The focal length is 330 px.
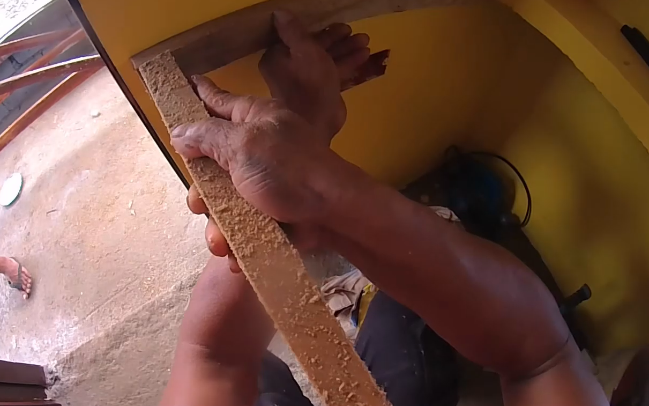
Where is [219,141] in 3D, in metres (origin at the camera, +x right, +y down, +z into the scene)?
(-0.053, -0.033, 0.163)

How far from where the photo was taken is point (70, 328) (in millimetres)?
779

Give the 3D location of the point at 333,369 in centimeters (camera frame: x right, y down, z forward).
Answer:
(0.6, 7.9, 14.5)

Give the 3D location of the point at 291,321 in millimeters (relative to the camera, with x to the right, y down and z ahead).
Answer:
(-16, 57, 152)

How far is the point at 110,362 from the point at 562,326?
0.997 metres

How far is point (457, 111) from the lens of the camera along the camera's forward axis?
0.867 metres

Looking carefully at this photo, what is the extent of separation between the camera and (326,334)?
15.1 cm

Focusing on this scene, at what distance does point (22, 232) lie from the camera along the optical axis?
953 mm

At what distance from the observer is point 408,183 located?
0.949m

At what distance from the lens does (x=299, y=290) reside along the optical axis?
0.517 ft

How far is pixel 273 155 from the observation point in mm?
155

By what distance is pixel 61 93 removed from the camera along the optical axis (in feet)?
3.530

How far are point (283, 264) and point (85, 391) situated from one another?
944 millimetres

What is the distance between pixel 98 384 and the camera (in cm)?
65.8
